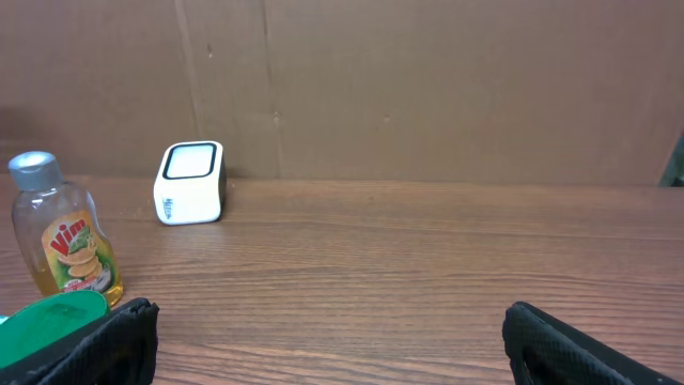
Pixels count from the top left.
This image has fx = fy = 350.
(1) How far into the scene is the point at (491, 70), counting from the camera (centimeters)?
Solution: 54.0
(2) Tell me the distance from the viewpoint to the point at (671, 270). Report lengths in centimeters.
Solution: 39.1
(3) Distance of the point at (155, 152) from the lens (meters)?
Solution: 0.664
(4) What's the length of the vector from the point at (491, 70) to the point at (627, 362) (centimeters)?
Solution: 55.8
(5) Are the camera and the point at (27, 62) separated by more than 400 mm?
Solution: Yep
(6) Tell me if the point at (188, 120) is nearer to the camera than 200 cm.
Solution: Yep
